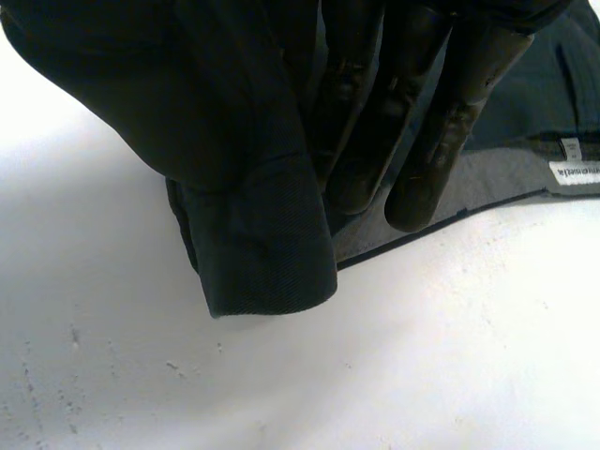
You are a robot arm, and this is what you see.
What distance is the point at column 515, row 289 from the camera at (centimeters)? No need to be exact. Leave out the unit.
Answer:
20
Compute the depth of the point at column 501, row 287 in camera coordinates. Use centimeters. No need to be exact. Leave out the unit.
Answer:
20
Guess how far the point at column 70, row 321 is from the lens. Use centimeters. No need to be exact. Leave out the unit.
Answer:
12
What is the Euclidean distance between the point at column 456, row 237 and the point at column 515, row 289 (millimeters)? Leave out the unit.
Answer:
48
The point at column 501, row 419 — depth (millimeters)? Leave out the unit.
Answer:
176
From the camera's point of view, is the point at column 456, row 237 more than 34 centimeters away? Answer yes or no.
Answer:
no
